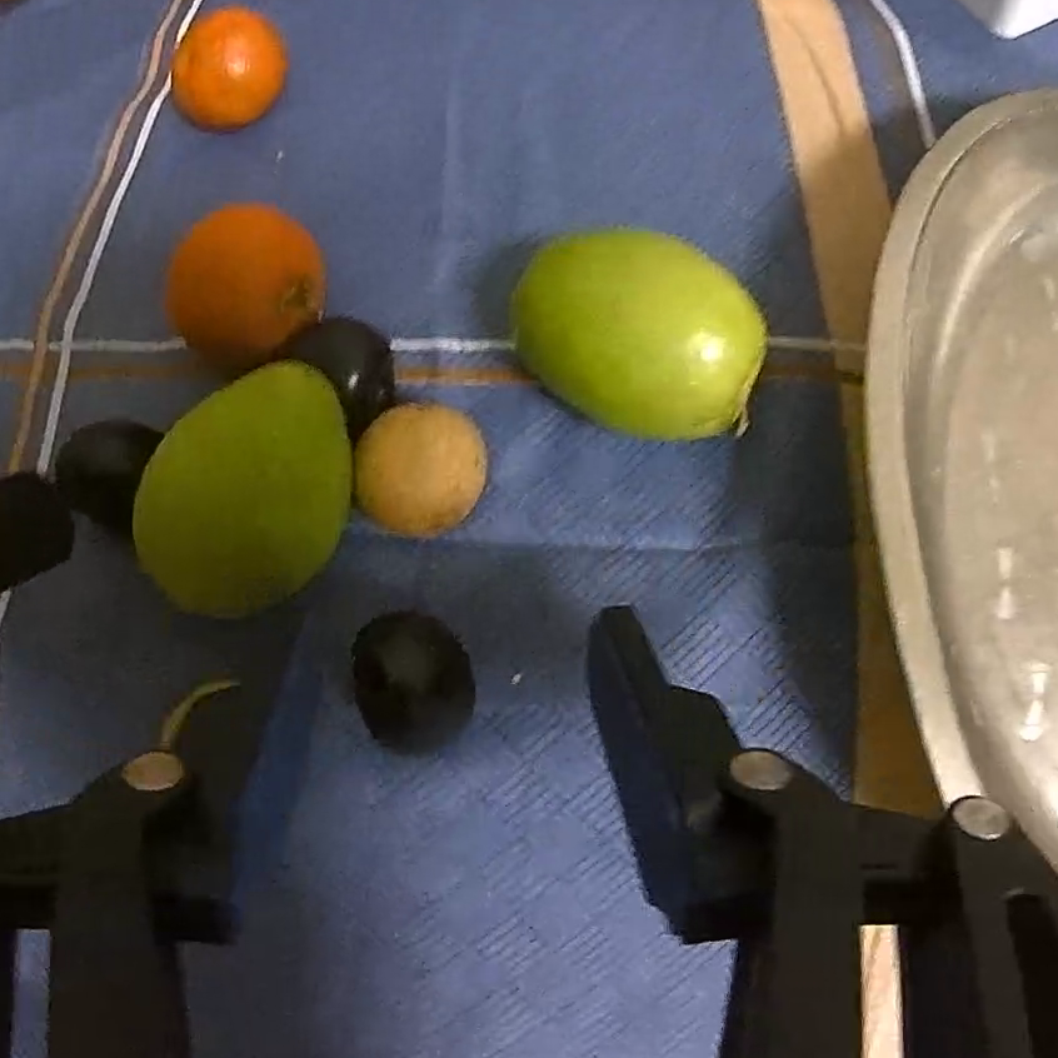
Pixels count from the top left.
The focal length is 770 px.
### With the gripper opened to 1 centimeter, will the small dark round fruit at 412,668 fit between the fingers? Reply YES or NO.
NO

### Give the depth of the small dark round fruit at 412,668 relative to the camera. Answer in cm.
12.5 centimeters from the camera.

